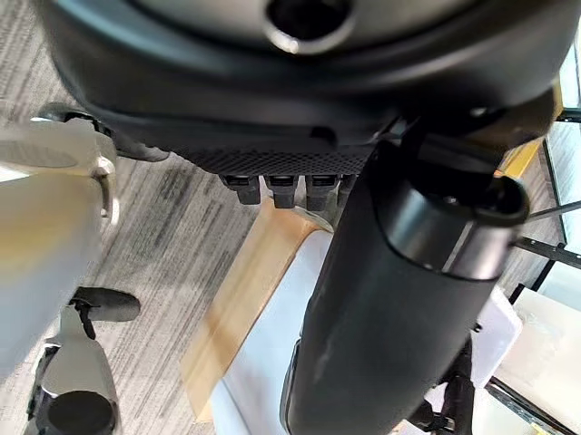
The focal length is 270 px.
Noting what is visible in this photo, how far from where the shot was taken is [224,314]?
0.636m

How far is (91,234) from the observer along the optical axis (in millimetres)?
198

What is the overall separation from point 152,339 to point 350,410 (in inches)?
28.68

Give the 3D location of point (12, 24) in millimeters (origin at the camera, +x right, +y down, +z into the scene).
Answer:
(-427, -304, 386)

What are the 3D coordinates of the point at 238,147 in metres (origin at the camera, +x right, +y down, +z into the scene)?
(-0.016, -0.020, 0.066)

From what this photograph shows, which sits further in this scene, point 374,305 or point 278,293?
point 278,293

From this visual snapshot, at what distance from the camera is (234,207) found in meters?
0.634

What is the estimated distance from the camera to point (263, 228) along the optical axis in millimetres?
632

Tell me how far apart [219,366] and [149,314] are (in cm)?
21.1

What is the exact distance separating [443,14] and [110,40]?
0.050 meters

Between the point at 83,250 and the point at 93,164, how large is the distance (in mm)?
80

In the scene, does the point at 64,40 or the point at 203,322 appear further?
the point at 203,322

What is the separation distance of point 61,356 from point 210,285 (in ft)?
1.076

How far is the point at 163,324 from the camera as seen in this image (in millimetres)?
665

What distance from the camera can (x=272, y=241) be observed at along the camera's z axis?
0.595 metres

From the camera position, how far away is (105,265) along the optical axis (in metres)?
0.562

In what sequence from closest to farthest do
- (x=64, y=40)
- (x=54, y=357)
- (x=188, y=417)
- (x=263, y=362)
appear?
(x=64, y=40), (x=54, y=357), (x=263, y=362), (x=188, y=417)

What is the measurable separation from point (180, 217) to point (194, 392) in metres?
0.388

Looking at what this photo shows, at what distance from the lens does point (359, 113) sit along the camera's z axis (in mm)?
52

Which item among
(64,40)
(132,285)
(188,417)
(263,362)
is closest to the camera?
(64,40)

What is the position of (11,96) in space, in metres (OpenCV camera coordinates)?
(-0.457, -0.211, 0.422)

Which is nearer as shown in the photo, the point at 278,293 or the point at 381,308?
the point at 381,308

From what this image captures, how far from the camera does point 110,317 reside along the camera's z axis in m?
0.582
